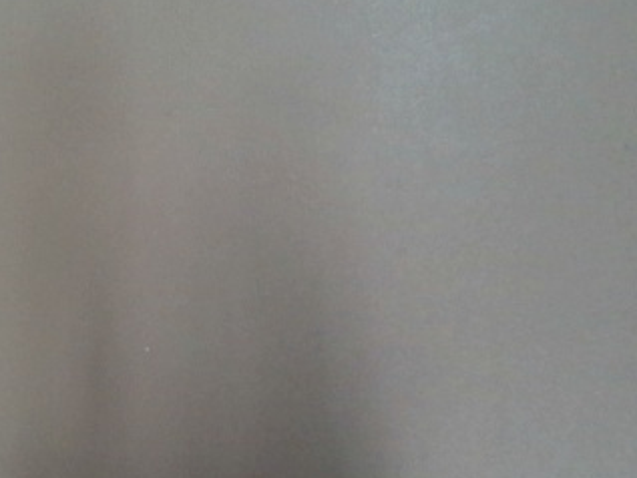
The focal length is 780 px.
* **nearest to cam (the surface at 583,159|the surface at 332,446):** The surface at 332,446.
* **Euclidean the surface at 292,117–the surface at 633,21:** 14.3 centimetres.
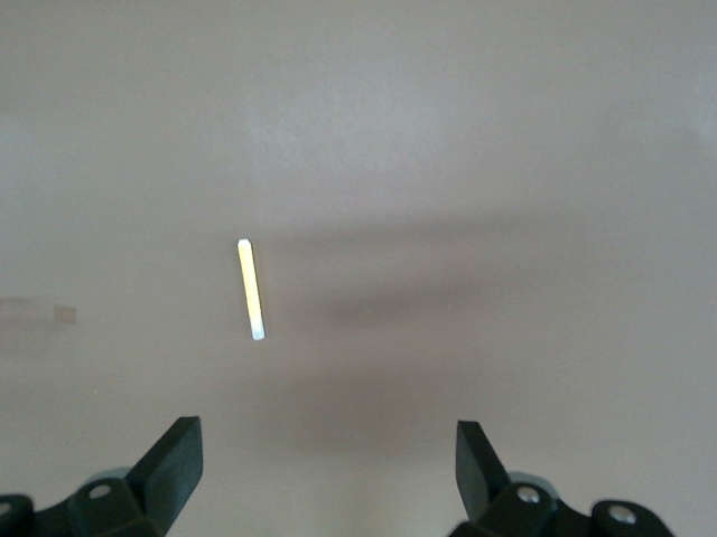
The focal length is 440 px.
* **Euclidean the surface at 199,90–the surface at 476,207:** 36.5 centimetres.
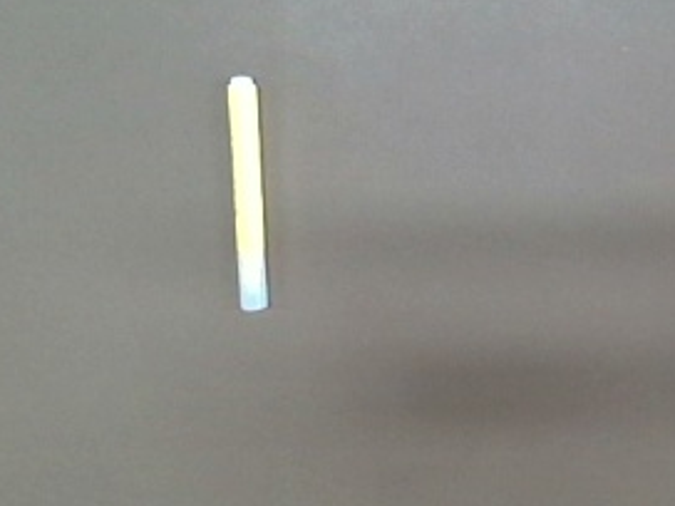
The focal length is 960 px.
* **Euclidean the surface at 519,93–the surface at 668,137:** 8.8 centimetres.
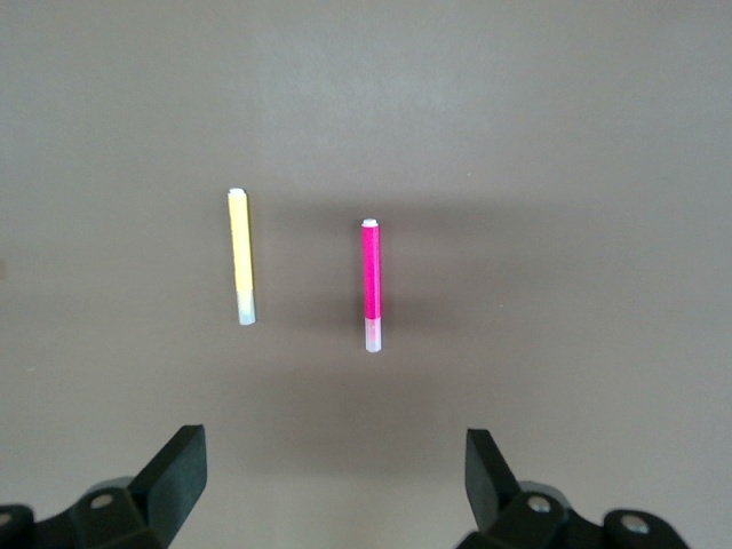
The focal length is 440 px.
* **Euclidean the surface at 137,36–the surface at 424,265:** 32.6 centimetres.
